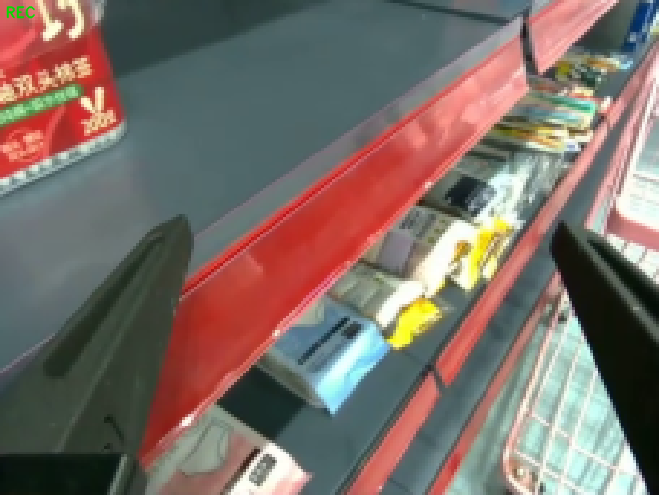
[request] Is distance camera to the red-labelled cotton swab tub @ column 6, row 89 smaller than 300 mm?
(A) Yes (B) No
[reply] A
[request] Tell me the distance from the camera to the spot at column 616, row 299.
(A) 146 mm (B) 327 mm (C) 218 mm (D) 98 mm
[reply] D
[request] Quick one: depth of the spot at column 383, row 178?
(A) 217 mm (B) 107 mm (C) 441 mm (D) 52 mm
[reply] A
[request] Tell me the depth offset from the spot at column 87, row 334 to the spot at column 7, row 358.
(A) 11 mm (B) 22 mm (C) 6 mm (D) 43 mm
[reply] D
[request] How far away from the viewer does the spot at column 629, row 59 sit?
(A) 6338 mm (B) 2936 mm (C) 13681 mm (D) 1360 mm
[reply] D
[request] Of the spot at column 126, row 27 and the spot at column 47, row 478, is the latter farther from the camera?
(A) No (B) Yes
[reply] A
